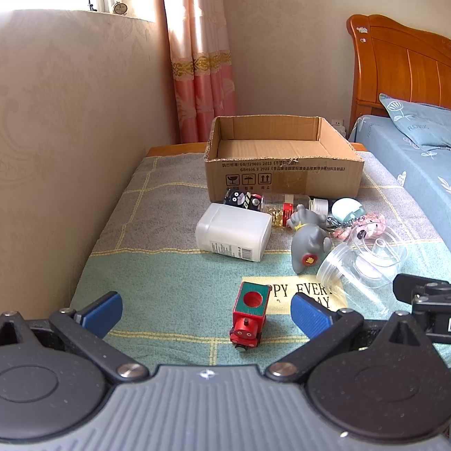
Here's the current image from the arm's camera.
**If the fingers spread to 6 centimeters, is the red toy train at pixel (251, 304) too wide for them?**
no

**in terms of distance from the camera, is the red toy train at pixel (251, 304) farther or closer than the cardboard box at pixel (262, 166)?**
closer

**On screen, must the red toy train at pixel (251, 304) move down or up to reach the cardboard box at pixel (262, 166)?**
up

